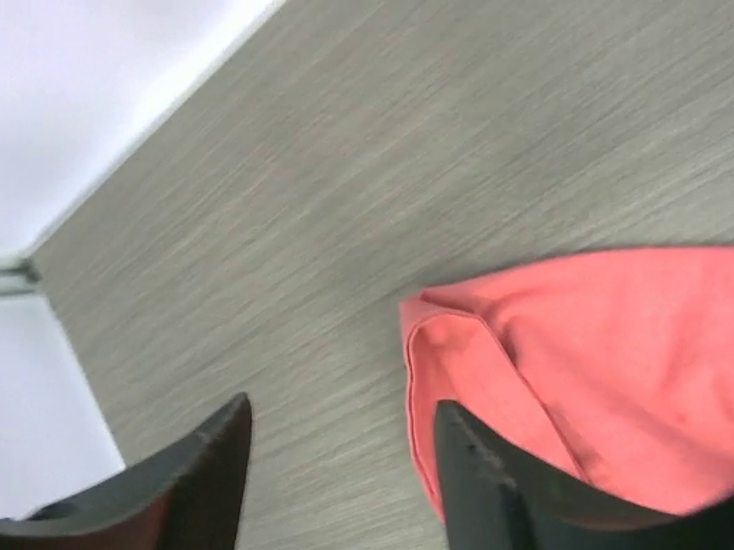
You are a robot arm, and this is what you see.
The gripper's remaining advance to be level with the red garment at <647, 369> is 7.9 centimeters.
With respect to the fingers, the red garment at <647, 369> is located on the right.
